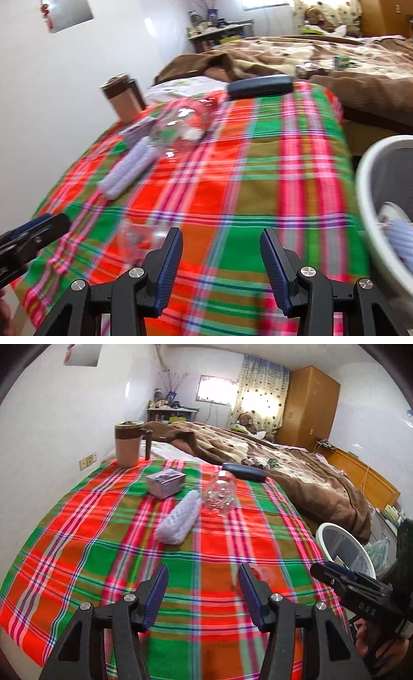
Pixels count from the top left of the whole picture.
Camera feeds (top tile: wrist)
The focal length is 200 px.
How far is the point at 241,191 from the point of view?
8.01 inches

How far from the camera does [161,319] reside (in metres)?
0.124

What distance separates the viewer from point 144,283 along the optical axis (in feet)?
0.234

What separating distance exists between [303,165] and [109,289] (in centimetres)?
20.4

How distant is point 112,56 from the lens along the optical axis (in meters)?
1.284

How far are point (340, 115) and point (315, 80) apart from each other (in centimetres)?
17.3

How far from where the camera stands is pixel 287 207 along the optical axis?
0.170 m

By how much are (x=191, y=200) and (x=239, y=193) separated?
5.3cm

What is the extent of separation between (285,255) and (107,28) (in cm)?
178.4

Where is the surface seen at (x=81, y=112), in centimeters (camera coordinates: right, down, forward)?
(-83.7, -37.9, 114.0)

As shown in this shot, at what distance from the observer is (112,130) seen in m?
0.538

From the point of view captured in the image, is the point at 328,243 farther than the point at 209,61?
No

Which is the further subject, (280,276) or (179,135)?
(179,135)

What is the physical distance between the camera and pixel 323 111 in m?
0.279

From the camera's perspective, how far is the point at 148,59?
1.618 meters

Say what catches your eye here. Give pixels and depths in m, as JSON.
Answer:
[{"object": "bin", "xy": [376, 225], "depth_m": 0.119}]

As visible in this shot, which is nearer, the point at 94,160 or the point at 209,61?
the point at 94,160

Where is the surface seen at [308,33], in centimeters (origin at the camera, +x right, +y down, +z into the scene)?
(111.4, -156.2, 171.5)
